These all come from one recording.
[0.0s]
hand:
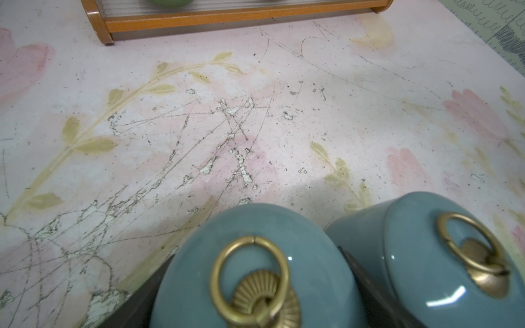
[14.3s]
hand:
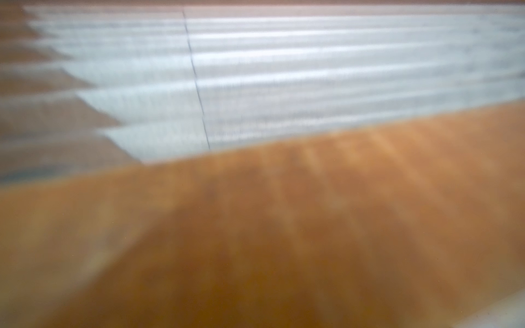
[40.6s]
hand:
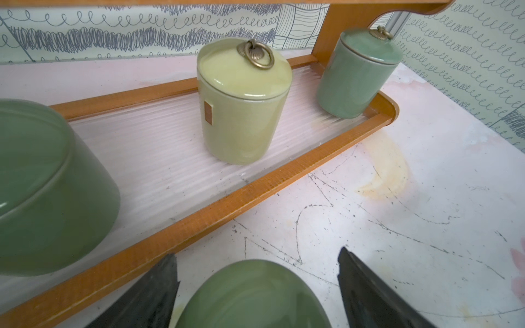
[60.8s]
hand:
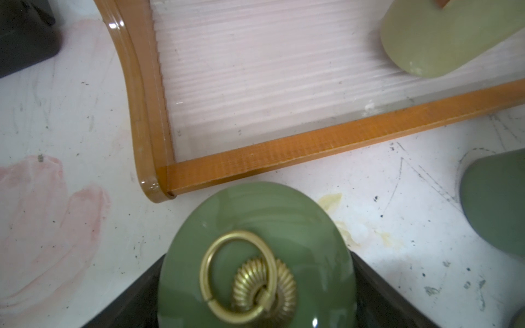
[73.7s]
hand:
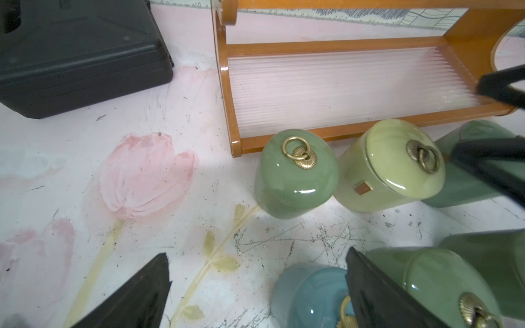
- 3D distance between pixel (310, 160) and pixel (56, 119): 32.6 centimetres
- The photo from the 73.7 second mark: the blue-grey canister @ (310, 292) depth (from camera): 12.8 centimetres
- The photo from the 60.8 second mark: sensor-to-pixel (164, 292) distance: 6.2 centimetres
